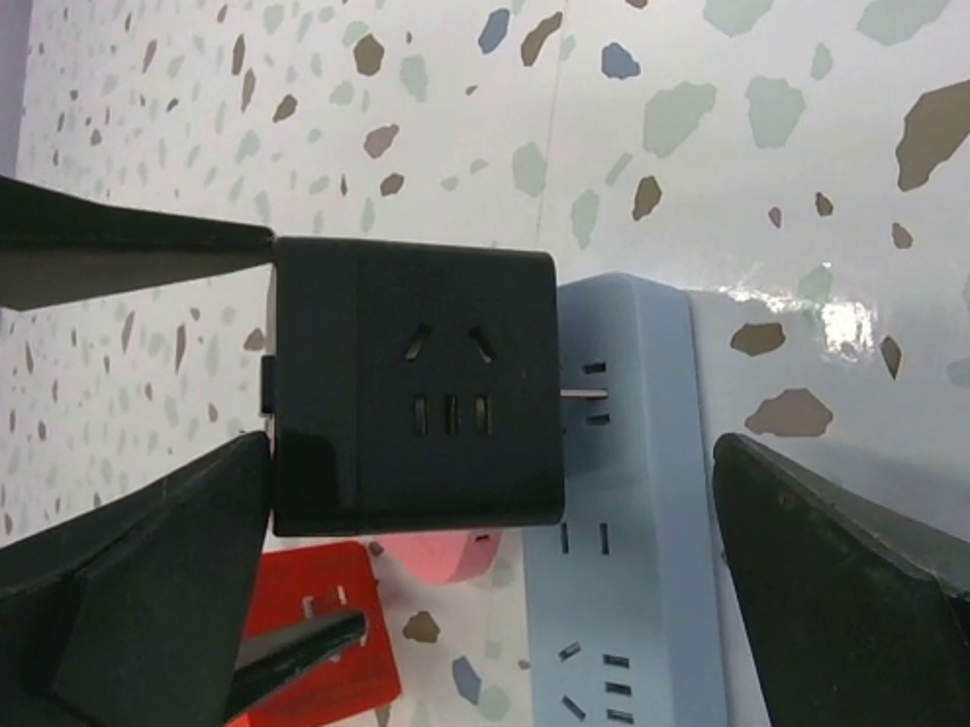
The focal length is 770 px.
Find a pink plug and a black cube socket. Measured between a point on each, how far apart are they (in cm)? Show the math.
Pink plug: at (436, 555), depth: about 24.6 cm
Black cube socket: at (414, 402), depth: about 15.1 cm
Gap in the image plane: about 5.4 cm
Depth gap = 24.6 - 15.1 = 9.5 cm
Distance = sqrt(gap in the image plane^2 + depth gap^2) = sqrt(5.4^2 + 9.5^2) = 10.9 cm
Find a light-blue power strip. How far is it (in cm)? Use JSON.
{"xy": [631, 720], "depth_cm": 17.9}
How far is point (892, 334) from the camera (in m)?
0.171
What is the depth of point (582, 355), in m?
0.191
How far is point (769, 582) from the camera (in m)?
0.118
